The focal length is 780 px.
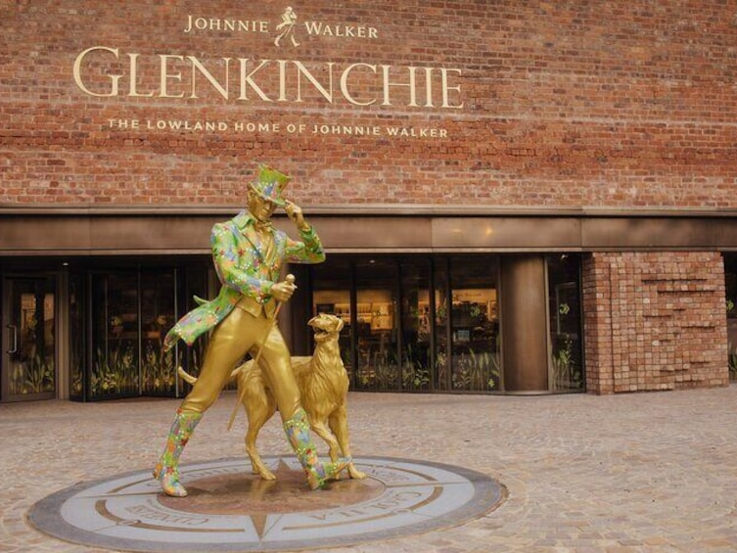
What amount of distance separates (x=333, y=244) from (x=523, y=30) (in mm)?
4543

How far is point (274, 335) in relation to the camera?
17.7 ft

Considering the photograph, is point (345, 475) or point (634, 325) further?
point (634, 325)

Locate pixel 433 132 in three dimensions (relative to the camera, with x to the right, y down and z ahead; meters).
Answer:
(0.97, -2.16, 11.64)

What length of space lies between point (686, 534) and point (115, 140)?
29.9 feet

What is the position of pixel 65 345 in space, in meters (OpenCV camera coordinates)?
(-5.23, 1.20, 13.49)

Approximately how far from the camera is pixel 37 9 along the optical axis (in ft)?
35.6

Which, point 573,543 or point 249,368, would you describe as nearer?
point 573,543

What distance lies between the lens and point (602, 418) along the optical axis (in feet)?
30.1

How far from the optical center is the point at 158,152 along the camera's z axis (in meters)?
11.0

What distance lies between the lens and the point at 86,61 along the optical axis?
10.9 meters

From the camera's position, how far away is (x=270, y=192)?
212 inches

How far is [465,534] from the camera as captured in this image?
4.22 meters

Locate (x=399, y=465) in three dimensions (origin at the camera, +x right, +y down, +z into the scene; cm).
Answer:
(25, 150, 615)

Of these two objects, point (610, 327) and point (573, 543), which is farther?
point (610, 327)

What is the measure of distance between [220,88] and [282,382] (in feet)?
22.7

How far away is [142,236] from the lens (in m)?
10.8

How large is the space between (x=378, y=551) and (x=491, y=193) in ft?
27.4

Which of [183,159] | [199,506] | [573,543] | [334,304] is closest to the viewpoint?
[573,543]

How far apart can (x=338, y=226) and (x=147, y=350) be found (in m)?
4.28

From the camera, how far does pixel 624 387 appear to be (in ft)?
38.5

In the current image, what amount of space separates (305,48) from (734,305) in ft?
27.8

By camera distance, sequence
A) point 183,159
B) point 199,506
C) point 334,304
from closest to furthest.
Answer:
1. point 199,506
2. point 183,159
3. point 334,304
